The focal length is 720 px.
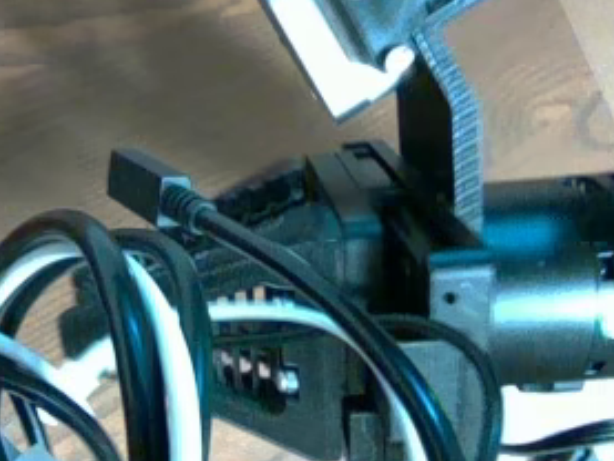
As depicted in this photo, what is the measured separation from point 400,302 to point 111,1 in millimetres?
295

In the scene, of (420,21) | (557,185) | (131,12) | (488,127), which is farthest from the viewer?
(488,127)

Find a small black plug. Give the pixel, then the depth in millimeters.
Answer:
[151, 187], 215 millimeters

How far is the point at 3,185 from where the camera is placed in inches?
12.81

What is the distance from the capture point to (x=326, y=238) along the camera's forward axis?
0.189 metres

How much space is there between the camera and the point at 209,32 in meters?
0.457

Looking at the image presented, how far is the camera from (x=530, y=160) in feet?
2.340

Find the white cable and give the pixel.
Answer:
[187, 451]

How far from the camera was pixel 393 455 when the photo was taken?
186 mm

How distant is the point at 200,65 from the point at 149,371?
384 millimetres

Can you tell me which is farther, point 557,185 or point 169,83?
point 169,83

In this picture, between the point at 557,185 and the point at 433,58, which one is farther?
the point at 557,185

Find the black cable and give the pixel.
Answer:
(136, 384)

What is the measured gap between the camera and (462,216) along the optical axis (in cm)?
19.4

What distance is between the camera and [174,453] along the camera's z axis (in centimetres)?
7.7

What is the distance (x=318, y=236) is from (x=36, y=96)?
0.226 metres

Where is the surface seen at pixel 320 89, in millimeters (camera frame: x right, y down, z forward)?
(2, -33, 175)

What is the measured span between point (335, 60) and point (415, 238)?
0.048 metres

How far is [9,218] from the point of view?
0.323 m

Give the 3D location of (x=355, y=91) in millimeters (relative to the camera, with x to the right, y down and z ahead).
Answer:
(10, -32, 176)
